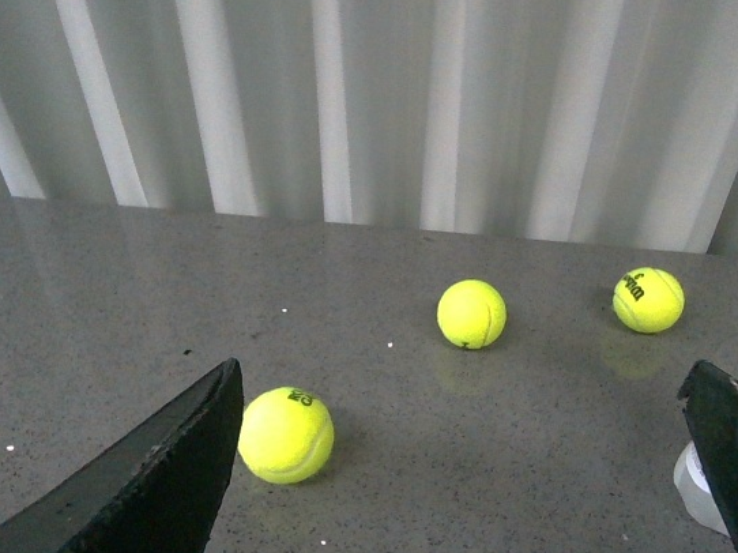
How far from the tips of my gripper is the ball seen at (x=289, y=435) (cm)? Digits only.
29.2
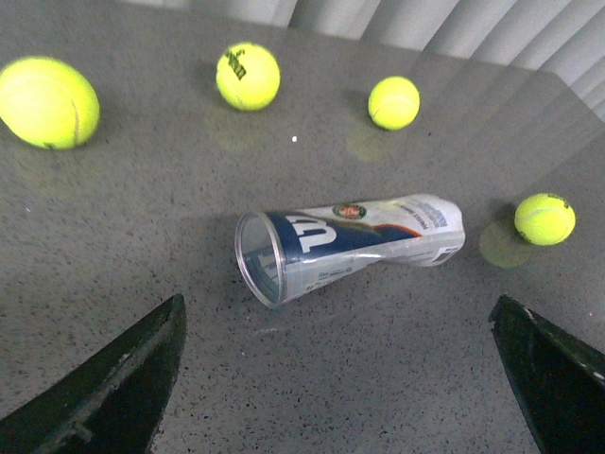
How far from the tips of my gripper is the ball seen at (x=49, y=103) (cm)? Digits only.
27.6
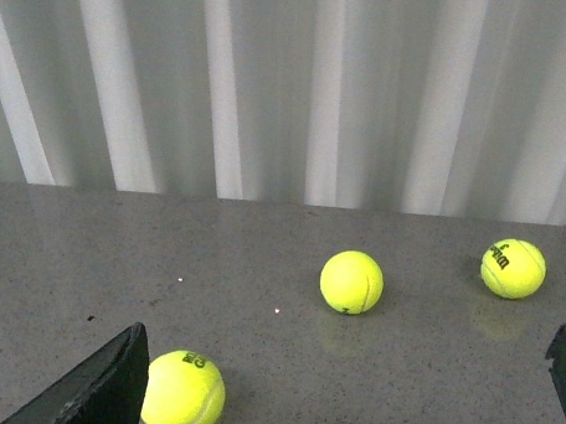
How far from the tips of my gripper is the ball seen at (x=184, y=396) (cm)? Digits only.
29.1
